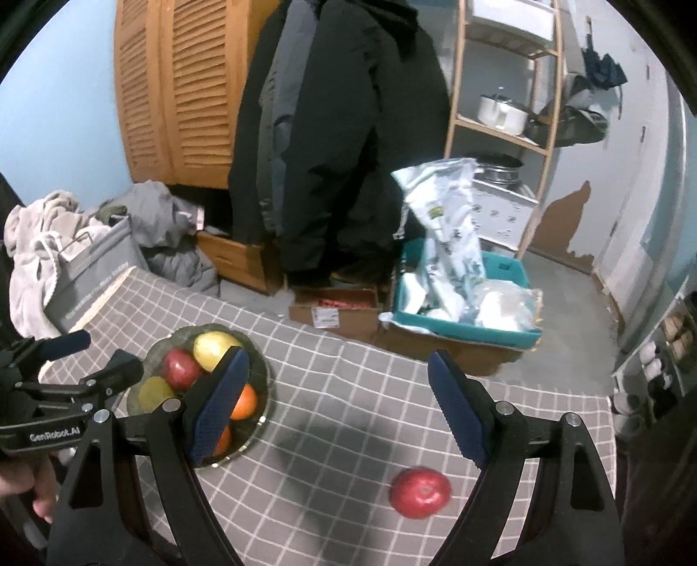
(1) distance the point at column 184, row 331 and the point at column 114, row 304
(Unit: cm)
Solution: 26.4 centimeters
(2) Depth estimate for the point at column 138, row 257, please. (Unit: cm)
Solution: 57.1 centimeters
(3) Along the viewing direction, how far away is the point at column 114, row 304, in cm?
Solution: 46.2 centimeters
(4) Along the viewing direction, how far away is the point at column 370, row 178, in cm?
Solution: 58.4 centimeters
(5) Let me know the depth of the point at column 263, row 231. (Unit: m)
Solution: 0.690 meters
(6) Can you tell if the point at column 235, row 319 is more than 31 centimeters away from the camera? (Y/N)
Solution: Y
